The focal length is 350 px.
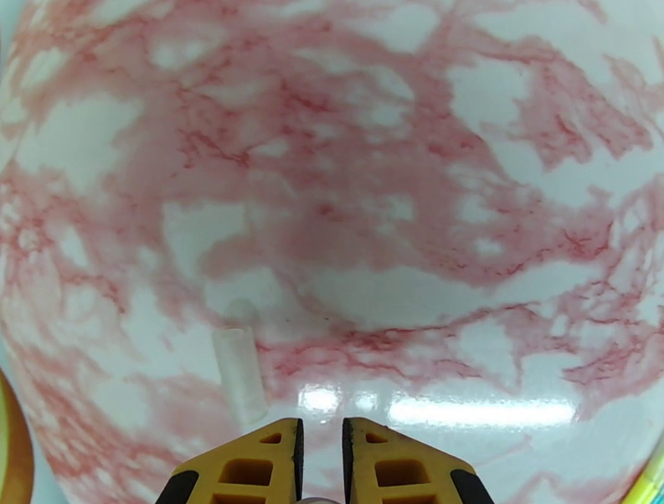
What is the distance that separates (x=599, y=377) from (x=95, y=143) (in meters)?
0.236

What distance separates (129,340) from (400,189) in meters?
0.130

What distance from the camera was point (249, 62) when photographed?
108mm

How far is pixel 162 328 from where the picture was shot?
0.434ft

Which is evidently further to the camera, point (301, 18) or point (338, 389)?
point (338, 389)

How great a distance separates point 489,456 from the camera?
118 millimetres

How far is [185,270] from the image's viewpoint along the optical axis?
12.6 centimetres

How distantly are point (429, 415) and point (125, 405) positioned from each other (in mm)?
147

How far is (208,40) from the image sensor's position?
10.9 centimetres

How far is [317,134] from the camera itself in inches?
4.30

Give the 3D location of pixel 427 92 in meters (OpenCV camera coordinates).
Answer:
(0.030, -0.050, 0.101)

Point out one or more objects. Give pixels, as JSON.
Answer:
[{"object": "clear tube", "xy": [239, 375]}]

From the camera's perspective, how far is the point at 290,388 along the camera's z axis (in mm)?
126

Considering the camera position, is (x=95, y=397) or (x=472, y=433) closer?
(x=472, y=433)

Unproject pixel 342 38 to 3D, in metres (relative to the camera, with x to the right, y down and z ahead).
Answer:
(0.004, -0.071, 0.102)

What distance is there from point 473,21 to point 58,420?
0.323 meters

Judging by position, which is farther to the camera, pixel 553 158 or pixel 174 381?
pixel 174 381

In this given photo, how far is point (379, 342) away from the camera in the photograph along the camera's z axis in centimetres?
11.7
